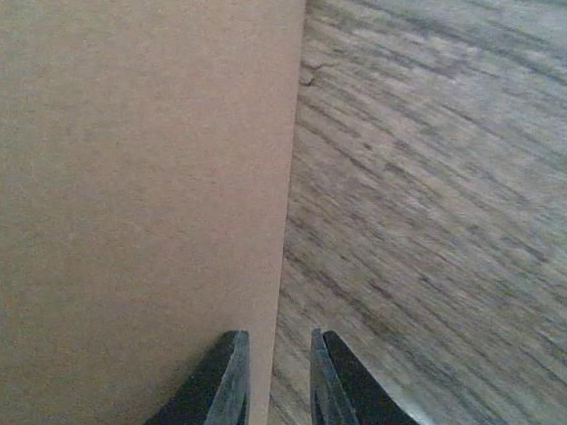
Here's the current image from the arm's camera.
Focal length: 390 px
Is the spot at pixel x=345, y=286 farther from the camera than the spot at pixel x=204, y=166, or is it the other way around? Answer in JSON. -> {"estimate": "spot at pixel x=345, y=286"}
Does the spot at pixel x=314, y=168 appear deeper in the image than the spot at pixel x=195, y=97? Answer in JSON. -> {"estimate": true}
What's the depth of the spot at pixel x=563, y=78 in this frame in cm? Answer in JSON. -> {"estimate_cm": 7.3}
camera to the spot at pixel x=240, y=8 distance pls
I need it in cm. Answer in JSON. -> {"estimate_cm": 8.3}
The spot at pixel x=481, y=101 — depth in cm? Answer in JSON. -> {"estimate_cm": 8.2}
